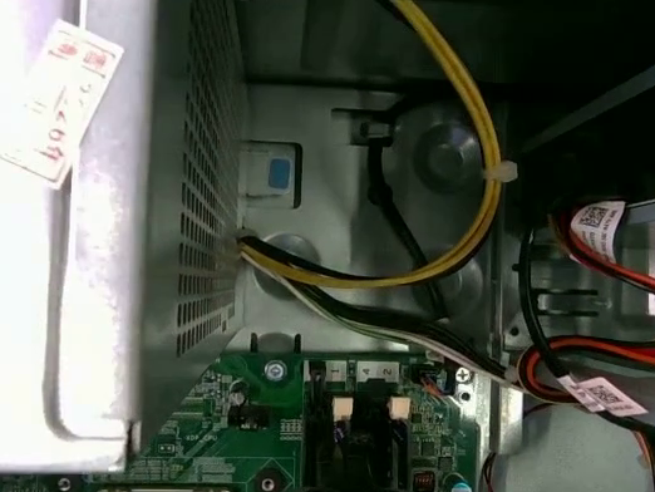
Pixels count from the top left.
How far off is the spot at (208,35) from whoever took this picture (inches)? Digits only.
3.4
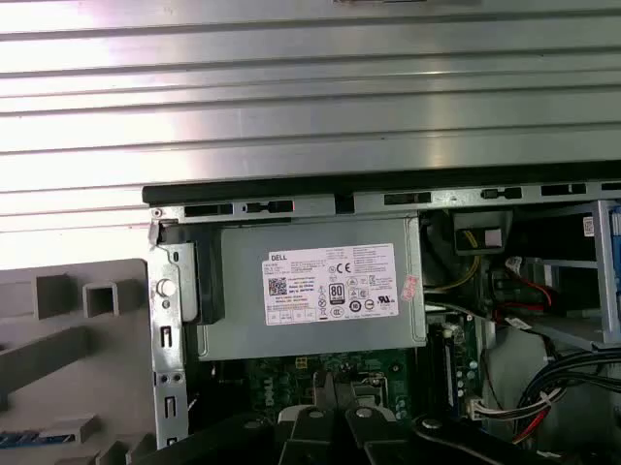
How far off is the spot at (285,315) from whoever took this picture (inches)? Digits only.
8.8
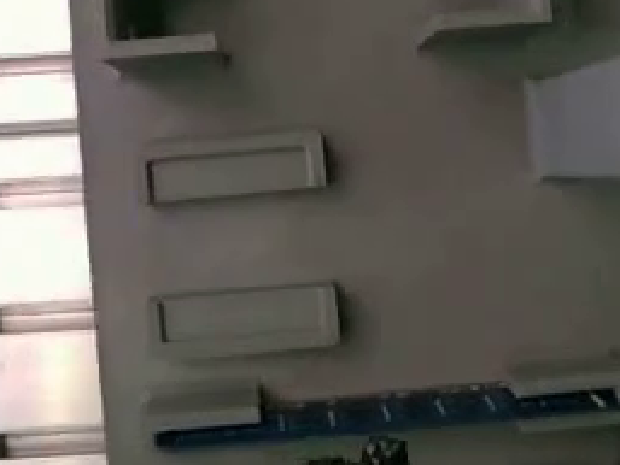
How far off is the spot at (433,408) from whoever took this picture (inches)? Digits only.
11.4
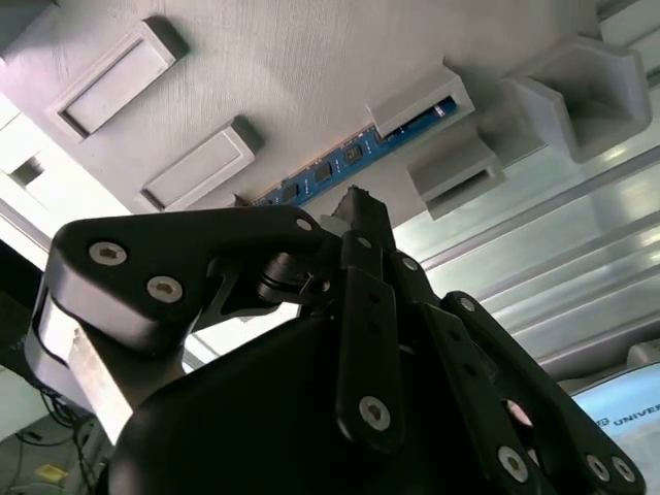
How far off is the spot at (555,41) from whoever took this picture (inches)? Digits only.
6.4
